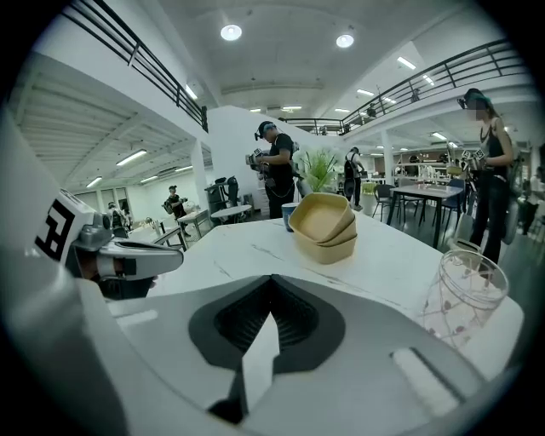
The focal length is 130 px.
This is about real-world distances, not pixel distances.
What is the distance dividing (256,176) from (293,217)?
3.49m

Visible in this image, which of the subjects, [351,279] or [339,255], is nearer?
[351,279]

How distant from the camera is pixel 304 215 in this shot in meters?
0.39

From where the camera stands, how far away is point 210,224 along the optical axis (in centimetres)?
321.1

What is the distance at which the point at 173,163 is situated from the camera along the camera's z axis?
3.74 metres

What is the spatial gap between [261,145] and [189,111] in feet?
7.59

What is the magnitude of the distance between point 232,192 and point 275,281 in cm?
258.6

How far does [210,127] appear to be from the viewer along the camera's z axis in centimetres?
344.1

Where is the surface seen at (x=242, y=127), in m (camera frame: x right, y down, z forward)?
(-0.930, -2.600, 3.439)

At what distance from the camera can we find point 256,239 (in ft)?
1.43

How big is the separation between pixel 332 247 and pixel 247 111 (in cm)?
454.3

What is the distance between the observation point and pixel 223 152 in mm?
3564

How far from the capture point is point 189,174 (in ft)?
12.62

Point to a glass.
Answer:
[463, 294]

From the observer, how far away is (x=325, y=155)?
0.35 m

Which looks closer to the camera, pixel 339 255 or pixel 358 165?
pixel 339 255

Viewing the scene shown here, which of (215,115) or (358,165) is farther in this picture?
(215,115)

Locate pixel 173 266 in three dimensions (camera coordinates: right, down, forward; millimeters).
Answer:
(-129, 69, 135)
